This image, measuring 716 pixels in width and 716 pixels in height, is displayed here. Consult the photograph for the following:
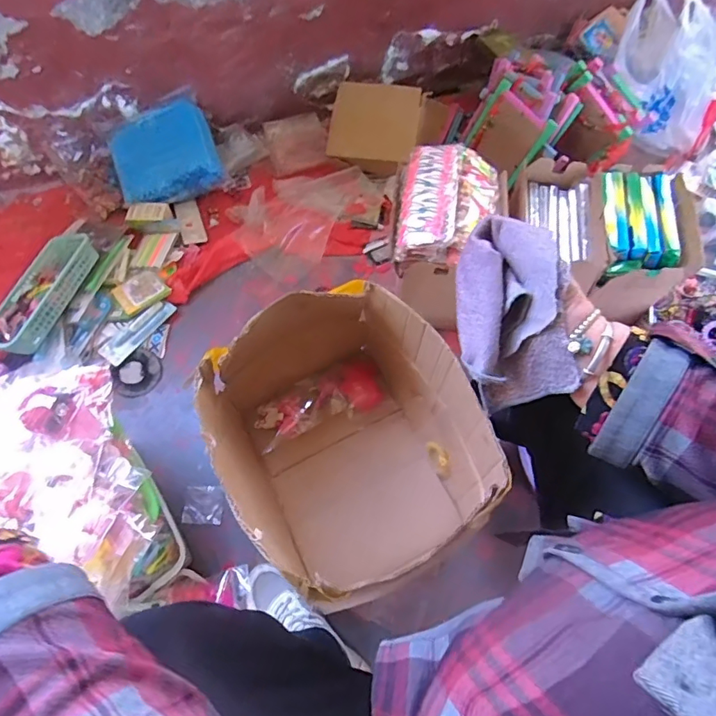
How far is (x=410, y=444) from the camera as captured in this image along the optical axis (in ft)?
2.818

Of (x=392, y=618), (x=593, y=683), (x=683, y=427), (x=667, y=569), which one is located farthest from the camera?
(x=392, y=618)

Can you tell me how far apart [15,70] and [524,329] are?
3.602 feet

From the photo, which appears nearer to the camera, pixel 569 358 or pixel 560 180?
pixel 569 358

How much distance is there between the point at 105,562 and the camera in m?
0.539

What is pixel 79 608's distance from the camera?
0.972ft

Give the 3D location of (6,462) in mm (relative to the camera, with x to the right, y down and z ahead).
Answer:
(-389, 115, 535)

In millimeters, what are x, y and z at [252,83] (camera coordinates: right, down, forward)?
(-253, -659, 1143)

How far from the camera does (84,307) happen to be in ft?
3.127

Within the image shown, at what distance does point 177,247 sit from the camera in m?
1.053

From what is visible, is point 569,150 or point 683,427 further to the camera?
point 569,150

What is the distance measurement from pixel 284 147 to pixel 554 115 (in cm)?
62.7

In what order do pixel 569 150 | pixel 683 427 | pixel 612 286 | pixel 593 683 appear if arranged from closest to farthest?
pixel 593 683 < pixel 683 427 < pixel 612 286 < pixel 569 150

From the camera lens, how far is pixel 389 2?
44.71 inches

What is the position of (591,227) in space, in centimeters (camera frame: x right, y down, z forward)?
(40.3, -22.6, 82.8)

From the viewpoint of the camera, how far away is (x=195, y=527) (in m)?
0.798

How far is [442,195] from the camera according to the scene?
31.15 inches

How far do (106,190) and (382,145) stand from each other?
0.661 m

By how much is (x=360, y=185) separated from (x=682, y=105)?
2.574 ft

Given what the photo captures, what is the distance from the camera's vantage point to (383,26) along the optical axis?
1.131 metres

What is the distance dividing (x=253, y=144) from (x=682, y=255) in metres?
0.951

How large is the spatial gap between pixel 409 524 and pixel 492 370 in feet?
1.584

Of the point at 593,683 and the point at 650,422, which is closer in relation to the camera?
the point at 593,683
